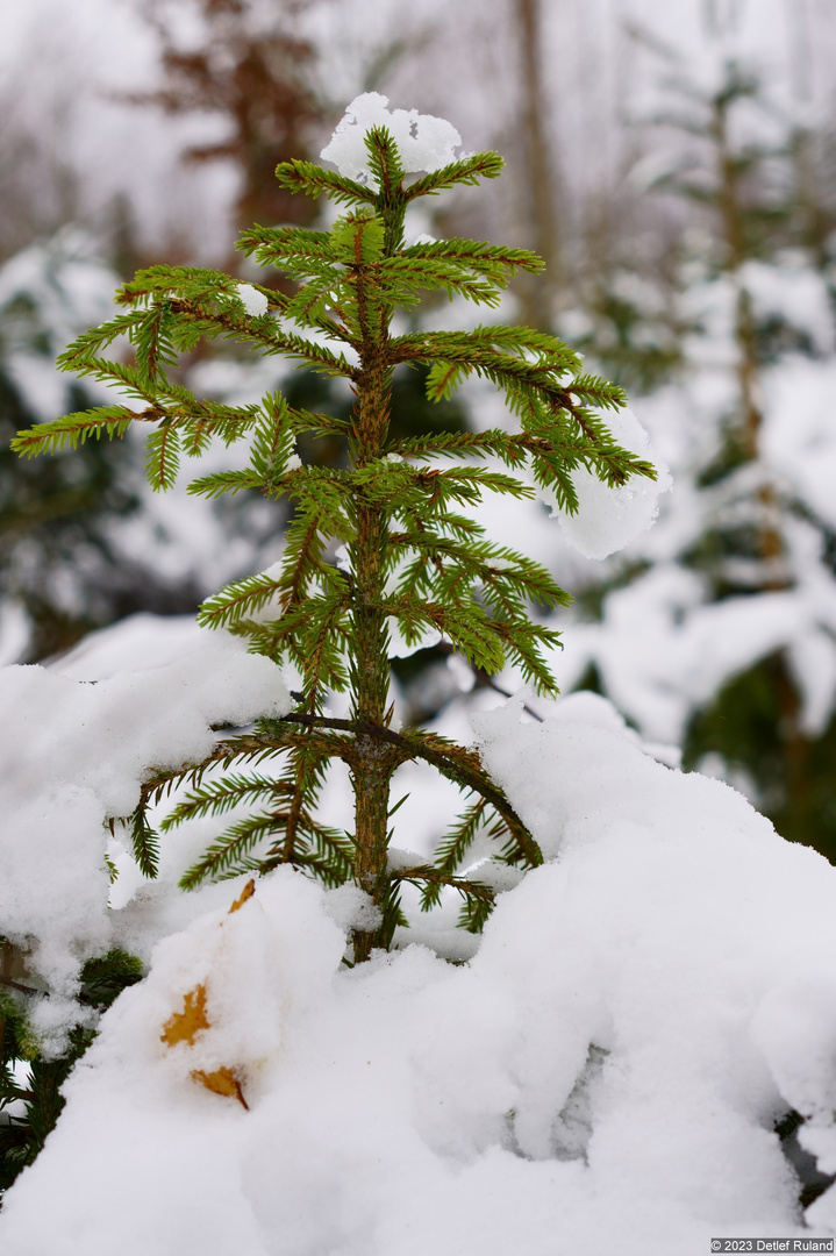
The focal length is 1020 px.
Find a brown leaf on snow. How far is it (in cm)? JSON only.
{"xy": [200, 1022], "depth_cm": 34.7}
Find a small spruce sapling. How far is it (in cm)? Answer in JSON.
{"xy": [359, 518], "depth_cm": 42.9}
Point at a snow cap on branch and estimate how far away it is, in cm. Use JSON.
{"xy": [406, 130], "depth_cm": 40.7}
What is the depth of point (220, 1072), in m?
0.34
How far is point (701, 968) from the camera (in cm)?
33.7
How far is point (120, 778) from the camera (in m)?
0.41
